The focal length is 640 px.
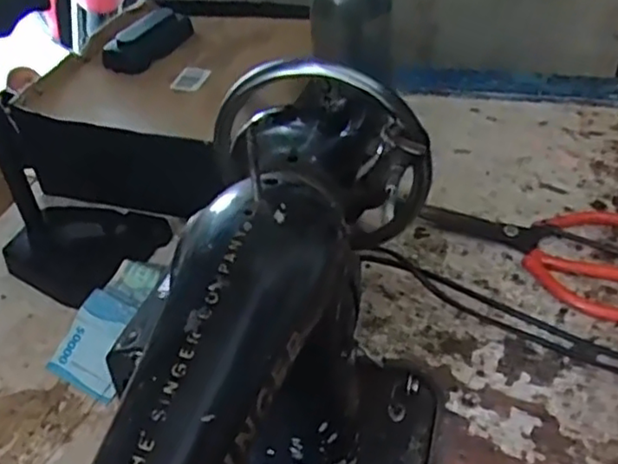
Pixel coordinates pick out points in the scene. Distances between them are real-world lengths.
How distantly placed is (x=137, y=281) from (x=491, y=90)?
44.1 cm

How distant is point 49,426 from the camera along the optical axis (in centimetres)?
42.7

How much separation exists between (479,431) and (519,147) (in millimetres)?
321

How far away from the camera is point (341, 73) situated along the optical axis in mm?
347

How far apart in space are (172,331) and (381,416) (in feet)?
0.703

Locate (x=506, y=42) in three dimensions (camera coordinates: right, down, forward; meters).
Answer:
(0.261, -0.250, 0.867)

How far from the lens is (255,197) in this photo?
29.9 cm

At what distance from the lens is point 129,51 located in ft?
2.091

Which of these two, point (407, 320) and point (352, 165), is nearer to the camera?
point (352, 165)

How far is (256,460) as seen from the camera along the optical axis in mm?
370

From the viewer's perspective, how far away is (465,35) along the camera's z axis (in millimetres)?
866

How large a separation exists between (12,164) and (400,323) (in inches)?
12.96

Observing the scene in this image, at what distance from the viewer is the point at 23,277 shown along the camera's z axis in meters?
0.528

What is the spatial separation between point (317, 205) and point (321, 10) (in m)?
0.237

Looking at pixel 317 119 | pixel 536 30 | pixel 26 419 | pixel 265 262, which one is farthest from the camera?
pixel 536 30

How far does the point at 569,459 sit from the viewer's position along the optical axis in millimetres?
395

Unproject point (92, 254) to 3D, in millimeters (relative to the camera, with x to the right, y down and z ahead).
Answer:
(-184, 19, 537)

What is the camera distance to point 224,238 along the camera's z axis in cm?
28.5

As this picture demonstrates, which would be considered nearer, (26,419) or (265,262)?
(265,262)

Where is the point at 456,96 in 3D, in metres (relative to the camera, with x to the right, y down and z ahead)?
(0.162, -0.149, 0.718)

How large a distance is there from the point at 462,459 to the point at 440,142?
1.135ft

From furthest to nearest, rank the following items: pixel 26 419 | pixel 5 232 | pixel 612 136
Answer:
1. pixel 612 136
2. pixel 5 232
3. pixel 26 419

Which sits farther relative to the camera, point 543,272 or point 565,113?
point 565,113
